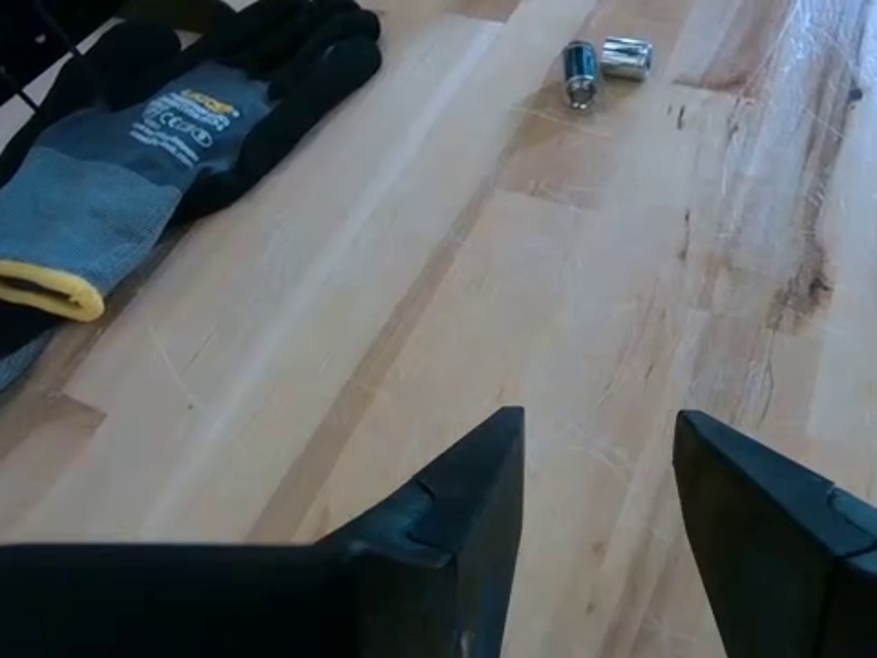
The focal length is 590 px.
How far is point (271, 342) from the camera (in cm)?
21.5
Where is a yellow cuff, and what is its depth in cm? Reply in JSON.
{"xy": [59, 293], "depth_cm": 21.3}
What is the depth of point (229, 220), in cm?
25.0
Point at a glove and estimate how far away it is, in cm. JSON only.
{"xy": [128, 167], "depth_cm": 24.2}
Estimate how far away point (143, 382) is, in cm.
21.2
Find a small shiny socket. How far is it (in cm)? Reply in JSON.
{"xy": [580, 55], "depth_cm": 26.1}
